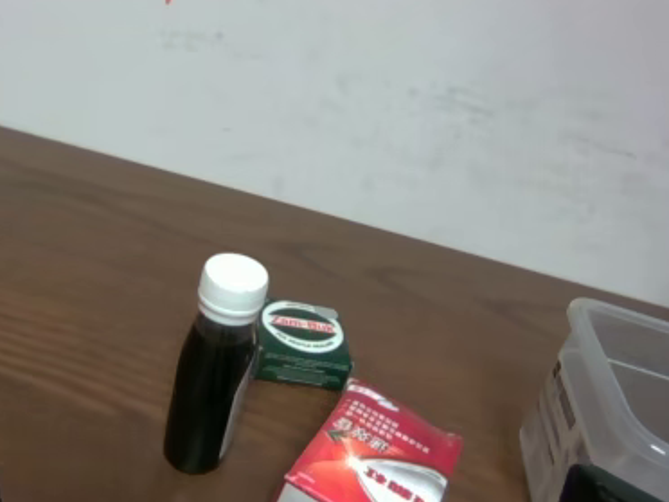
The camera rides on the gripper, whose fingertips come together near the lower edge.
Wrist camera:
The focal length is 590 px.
The arm's lateral step to align the jaws with the bottle at (216, 369) is 2.3 cm to the left.
The left/right displacement of the red box at (364, 486) relative to the tool tip is 4.6 cm to the right.
For the fingertips to be even with the bottle at (216, 369), the arm must advance 15.2 cm.
Only counting the approach direction, the container at (664, 396) is forward of the fingertip plane by 19.6 cm.
The off-center distance of the container at (664, 396) from the gripper centerline is 22.3 cm to the right.
